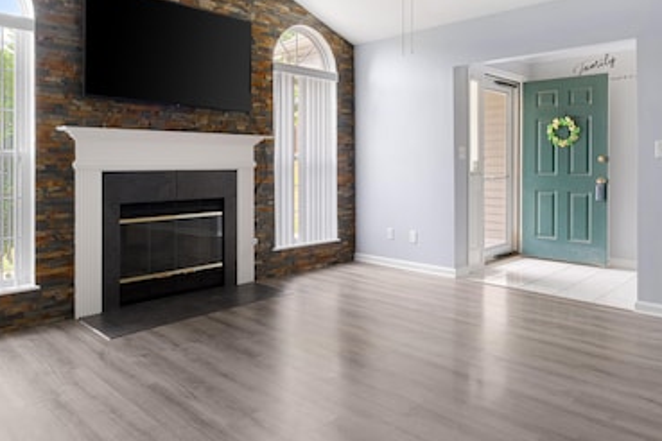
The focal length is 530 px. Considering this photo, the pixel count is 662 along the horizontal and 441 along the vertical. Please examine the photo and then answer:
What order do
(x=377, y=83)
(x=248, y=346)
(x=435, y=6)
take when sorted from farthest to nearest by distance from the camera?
(x=377, y=83), (x=435, y=6), (x=248, y=346)

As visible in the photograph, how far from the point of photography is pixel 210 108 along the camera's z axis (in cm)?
471

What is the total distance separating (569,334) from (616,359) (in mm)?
462

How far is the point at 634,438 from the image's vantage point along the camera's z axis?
7.78 feet

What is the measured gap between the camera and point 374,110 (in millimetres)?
5917

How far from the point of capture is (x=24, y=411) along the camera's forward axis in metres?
2.66

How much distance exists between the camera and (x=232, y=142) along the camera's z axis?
4870 millimetres

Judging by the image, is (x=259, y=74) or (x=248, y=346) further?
(x=259, y=74)

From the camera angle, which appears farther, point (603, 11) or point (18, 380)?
point (603, 11)

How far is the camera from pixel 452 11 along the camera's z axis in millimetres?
4908

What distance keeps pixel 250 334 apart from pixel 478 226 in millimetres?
3027

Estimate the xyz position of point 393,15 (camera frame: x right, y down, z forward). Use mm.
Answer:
(642, -2099, 5160)

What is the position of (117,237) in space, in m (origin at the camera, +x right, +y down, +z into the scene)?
(-1.70, 0.12, 4.25)

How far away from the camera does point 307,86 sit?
18.6 feet

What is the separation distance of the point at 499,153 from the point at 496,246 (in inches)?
45.2

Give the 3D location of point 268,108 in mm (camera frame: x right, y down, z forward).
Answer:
(-634, -1151, 5261)

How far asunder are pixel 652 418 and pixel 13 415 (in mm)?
2992

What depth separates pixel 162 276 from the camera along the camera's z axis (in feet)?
15.2

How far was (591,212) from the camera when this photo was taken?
5921mm

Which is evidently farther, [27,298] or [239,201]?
[239,201]

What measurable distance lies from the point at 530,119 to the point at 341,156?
7.85 ft

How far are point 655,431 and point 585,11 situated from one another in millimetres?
3307

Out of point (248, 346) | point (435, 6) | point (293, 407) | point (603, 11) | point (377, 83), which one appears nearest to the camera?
point (293, 407)
